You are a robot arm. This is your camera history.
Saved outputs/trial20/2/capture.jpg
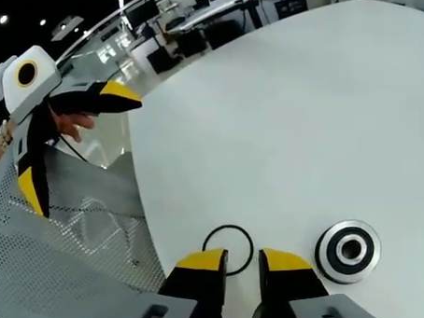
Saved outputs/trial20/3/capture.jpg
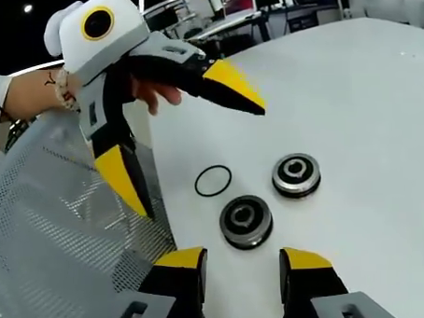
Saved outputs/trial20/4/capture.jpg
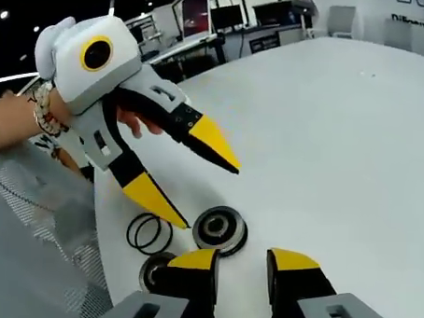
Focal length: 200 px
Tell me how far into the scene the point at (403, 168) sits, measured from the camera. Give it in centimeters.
13.5 centimetres
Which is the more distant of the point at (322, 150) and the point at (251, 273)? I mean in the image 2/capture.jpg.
the point at (322, 150)
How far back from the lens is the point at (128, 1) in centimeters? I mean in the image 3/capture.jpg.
11.2 centimetres
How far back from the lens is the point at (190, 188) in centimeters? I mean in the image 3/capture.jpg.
22.3 centimetres
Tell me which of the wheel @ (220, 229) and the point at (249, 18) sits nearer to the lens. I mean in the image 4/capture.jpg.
the wheel @ (220, 229)
